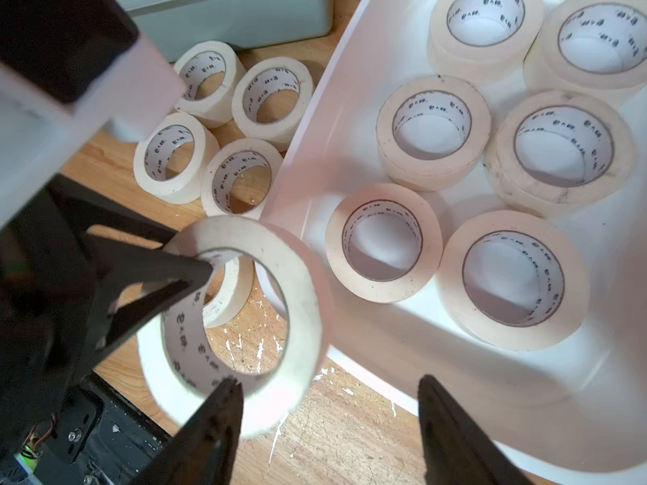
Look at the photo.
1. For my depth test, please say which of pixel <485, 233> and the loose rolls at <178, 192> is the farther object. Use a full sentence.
In this photo, of pixel <485, 233> and the loose rolls at <178, 192>, the more distant one is the loose rolls at <178, 192>.
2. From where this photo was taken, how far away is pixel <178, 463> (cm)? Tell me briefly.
The range from the camera to pixel <178, 463> is 6.2 centimetres.
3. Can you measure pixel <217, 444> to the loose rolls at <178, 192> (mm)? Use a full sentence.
The loose rolls at <178, 192> lies at a distance from pixel <217, 444> of about 292 millimetres.
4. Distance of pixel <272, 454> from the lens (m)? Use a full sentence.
The estimated depth of pixel <272, 454> from the camera is 0.279 metres.
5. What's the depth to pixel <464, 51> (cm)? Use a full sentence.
The estimated depth of pixel <464, 51> from the camera is 24.7 centimetres.
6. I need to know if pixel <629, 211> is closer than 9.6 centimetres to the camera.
No
